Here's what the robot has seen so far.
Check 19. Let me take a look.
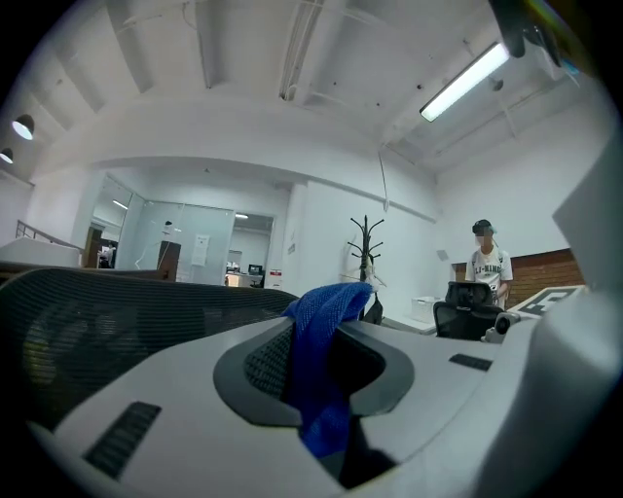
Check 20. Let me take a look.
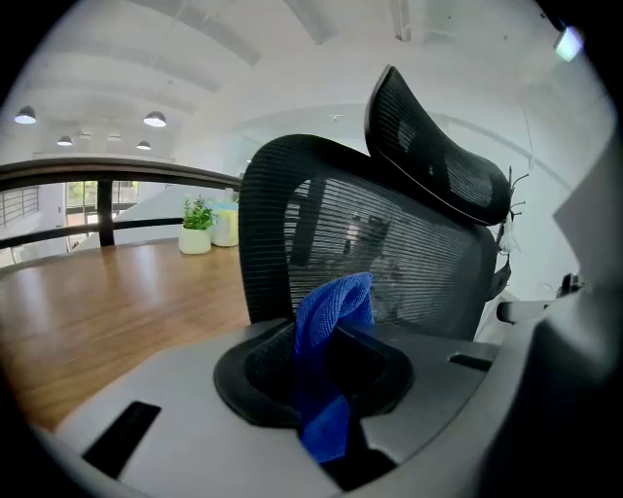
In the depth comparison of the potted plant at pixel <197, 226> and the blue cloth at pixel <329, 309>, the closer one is the blue cloth.
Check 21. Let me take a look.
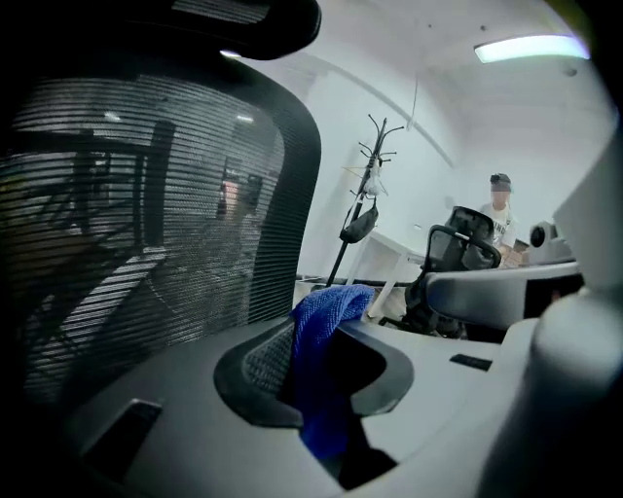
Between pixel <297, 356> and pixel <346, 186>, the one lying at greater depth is pixel <346, 186>.
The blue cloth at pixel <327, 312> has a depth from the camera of 0.3 ft.
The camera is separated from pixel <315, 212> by 4.4 ft.
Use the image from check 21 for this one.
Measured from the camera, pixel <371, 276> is 6.1 ft away.
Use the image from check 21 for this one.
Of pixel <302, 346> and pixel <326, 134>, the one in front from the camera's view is pixel <302, 346>.
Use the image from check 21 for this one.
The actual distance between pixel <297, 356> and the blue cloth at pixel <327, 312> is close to 0.1 ft.
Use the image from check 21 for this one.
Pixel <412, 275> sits 7.1 ft from the camera.
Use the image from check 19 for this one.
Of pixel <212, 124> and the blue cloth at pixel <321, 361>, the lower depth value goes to the blue cloth at pixel <321, 361>.
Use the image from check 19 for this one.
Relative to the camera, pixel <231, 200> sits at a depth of 9.7 ft.
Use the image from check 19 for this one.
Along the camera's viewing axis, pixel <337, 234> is 4.9 ft out.
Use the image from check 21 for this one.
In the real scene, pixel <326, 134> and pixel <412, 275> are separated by 7.9 ft, point to point.
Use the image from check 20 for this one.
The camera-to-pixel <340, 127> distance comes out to 9.0 ft.
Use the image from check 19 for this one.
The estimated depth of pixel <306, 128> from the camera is 5.1 ft.
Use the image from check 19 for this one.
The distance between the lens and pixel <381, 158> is 5.9 ft.
